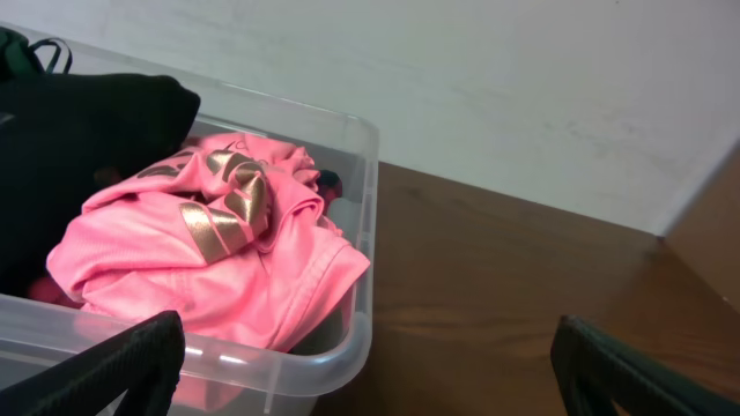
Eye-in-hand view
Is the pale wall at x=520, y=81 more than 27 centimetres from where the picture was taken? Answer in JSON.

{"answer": true}

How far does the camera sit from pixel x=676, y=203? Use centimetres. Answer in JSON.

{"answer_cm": 65.3}

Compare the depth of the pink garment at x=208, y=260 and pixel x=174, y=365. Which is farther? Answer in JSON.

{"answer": "pink garment at x=208, y=260"}

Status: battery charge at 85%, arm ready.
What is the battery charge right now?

The battery charge is 85%.

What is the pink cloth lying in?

The pink cloth is lying in a clear plastic bin.

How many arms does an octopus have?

Eight

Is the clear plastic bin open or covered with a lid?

Open, no lid

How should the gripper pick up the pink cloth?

Pinch a raised fold and lift gently

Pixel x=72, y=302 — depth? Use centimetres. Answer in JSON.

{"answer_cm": 15.7}

